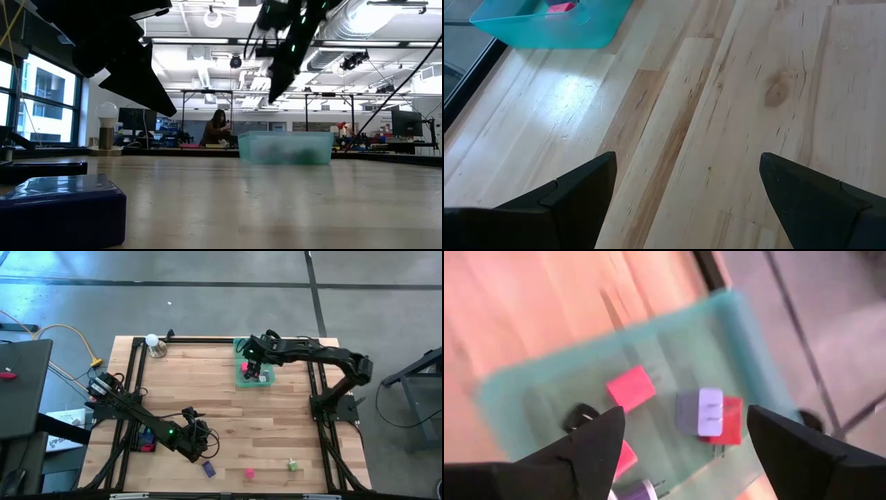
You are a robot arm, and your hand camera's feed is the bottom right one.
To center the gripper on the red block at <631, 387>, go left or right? left
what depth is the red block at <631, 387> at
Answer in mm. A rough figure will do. 209
